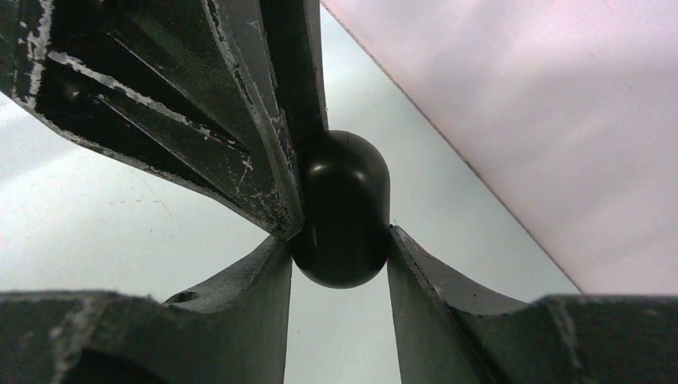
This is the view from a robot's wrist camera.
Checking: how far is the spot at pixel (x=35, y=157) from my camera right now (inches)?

Its depth is about 15.0 in.

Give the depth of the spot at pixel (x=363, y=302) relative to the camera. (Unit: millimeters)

Depth: 422 mm.

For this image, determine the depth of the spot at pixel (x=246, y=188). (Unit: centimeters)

Close to 10.4 cm.

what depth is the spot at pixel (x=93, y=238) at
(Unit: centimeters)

36.7 cm.

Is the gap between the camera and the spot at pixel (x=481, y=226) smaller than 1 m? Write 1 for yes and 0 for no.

1

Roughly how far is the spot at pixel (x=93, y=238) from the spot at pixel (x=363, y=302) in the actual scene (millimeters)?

I get 311 mm.

